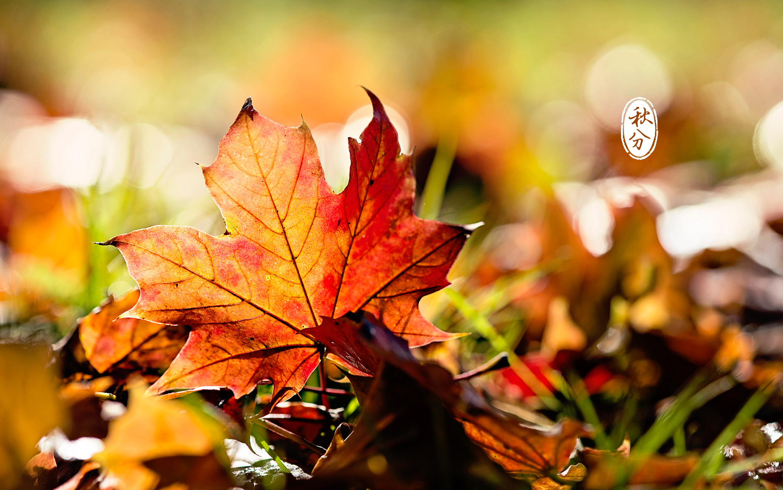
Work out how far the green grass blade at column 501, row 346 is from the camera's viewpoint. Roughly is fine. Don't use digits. two hundred eighty-five millimetres
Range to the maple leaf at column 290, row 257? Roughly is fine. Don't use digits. two hundred eighteen millimetres
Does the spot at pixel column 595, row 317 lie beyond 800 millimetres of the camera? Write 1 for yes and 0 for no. 0
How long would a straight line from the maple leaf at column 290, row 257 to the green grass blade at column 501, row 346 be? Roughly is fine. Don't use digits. one hundred four millimetres
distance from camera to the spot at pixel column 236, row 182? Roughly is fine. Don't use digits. two hundred eleven millimetres
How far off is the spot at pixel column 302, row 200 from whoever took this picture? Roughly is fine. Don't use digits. two hundred fourteen millimetres
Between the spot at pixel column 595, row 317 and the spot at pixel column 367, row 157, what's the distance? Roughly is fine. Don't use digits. one hundred sixty-nine millimetres
